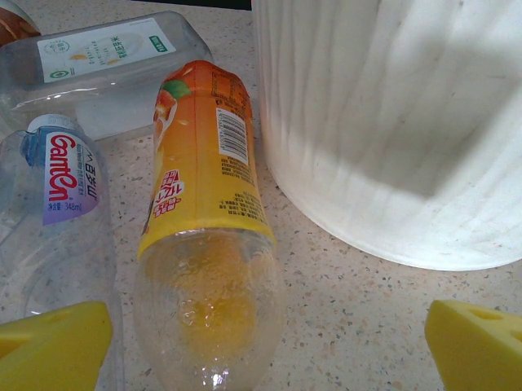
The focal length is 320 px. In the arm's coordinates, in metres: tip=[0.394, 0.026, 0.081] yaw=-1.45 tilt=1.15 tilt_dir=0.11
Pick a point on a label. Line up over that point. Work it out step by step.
Label: at (99, 49)
Spot straight below the gripper: (261, 368)
Offset right in the picture ~ -0.118 m
Offset up in the picture ~ 0.195 m
Picture right, in the arm's axes = (cos(yaw), sin(yaw)) = (cos(-1.45), sin(-1.45)) = (0.121, -0.993)
Picture up, in the arm's axes = (-sin(yaw), cos(yaw)) = (0.993, 0.121)
Move = offset right * picture right + offset up * picture up = -0.118 * (0.121, -0.993) + 0.195 * (0.993, 0.121) = (0.179, 0.141) m
Target = tip + move = (0.394, 0.026) + (0.179, 0.141) = (0.573, 0.167) m
Length of the move = sqrt(0.179**2 + 0.141**2) = 0.228 m
Lined up before the move (within 0.02 m)? 0.228 >= 0.02, so no
